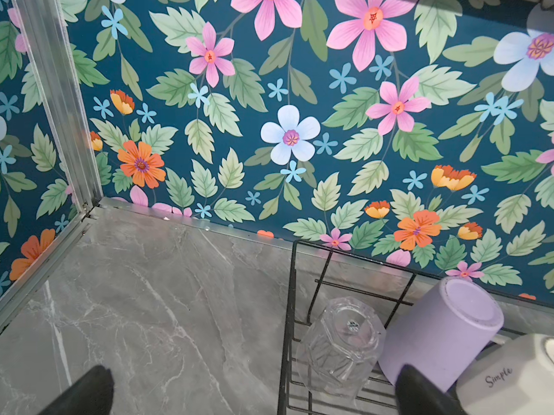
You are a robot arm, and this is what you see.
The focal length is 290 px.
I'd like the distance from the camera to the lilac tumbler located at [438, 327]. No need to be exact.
Approximately 12 in
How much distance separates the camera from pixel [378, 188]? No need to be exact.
Approximately 19 in
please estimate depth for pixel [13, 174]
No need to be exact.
Approximately 15 in
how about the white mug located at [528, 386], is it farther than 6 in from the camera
Yes
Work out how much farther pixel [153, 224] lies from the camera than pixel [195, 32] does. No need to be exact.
Approximately 5 in
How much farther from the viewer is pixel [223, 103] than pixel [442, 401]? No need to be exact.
Approximately 13 in
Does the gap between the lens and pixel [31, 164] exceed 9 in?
Yes
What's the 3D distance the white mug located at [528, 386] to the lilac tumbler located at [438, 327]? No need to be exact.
Approximately 4 in
